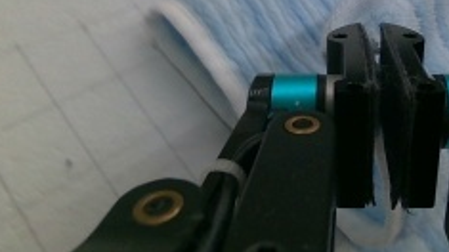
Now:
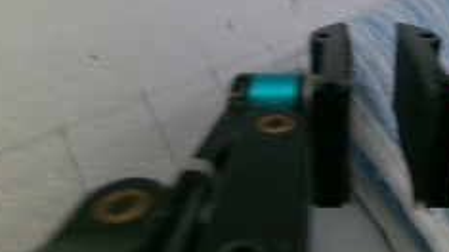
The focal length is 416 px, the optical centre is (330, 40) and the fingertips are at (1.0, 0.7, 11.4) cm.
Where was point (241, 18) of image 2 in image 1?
out of view
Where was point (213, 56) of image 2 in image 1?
[82, 15]
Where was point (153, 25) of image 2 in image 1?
out of view
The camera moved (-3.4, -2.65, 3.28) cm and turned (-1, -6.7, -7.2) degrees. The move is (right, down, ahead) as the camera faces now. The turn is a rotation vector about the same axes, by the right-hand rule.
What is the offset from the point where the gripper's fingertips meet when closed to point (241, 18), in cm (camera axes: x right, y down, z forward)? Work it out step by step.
Same point in image 1: out of view, so can't triangulate
Depth ≈ 13.5 cm
Right of the camera = (x - centre x) · depth / focal length = (241 - 330) · 13.5 / 416 = -2.9 cm
Down from the camera = (y - centre y) · depth / focal length = (18 - 40) · 13.5 / 416 = -0.7 cm
From the fingertips = (right, down, depth) - fingertips = (-2.9, -0.7, 13.5) - (1.0, 0.7, 11.4) = (-3.9, -1.4, 2.1) cm
Between the fingers? no
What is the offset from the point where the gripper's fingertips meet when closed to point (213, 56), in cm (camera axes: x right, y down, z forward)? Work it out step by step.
Same point in image 1: (82, 15)
Lens distortion: small
With the camera's turn undone = (82, 15) rotated by (1, 6.7, 7.2) degrees = (149, -17)
Shift in y = -17 - 56 = -73 px
Pixels from centre = -17 - 40 = -57 px
Depth = (focal length · move down - pixels from centre · move ahead) / shift = (416 · (-2.65) - (-57) · 3.28) / (-73) = (-1102.4 - (-186.96)) / (-73) = -915.44 / (-73) = 12.5 cm
Right of the camera = (x - centre x) · depth / focal length = (213 - 330) · 12.5 / 416 = -3.5 cm
Down from the camera = (y - centre y) · depth / focal length = (56 - 40) · 12.5 / 416 = 0.5 cm
From the fingertips = (right, down, depth) - fingertips = (-3.5, 0.5, 12.5) - (1.0, 0.7, 11.4) = (-4.5, -0.2, 1.1) cm
Between the fingers? maybe
